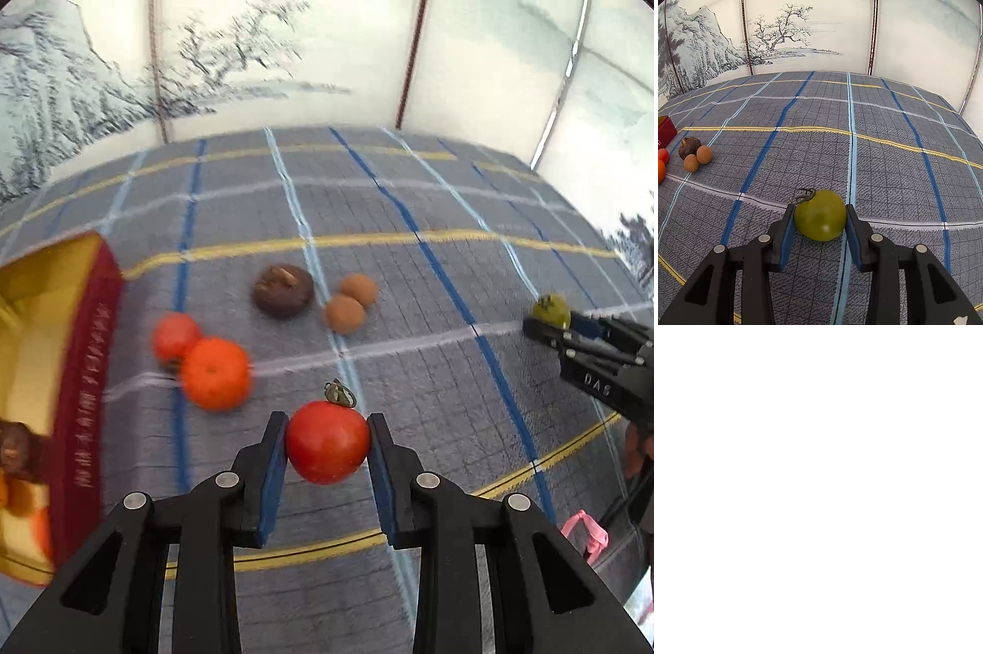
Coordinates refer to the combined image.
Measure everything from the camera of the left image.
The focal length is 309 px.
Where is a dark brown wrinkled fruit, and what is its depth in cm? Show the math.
Location: (282, 290)
Edges: (257, 277), (310, 304)
Apparent span = √((310 - 257)² + (304 - 277)²) = 59 px
Actual span ≈ 3.9 cm
Distance = focal length × actual span / apparent span = 309 × 3.9 / 59 = 20.4 cm
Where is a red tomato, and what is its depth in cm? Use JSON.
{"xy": [327, 442], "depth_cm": 9.9}
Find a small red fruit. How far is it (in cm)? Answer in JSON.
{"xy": [174, 337], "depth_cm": 15.9}
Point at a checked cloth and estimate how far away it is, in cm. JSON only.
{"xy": [425, 281], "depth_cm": 23.8}
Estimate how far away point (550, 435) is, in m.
0.171
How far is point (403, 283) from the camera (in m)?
0.235
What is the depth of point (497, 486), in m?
0.152
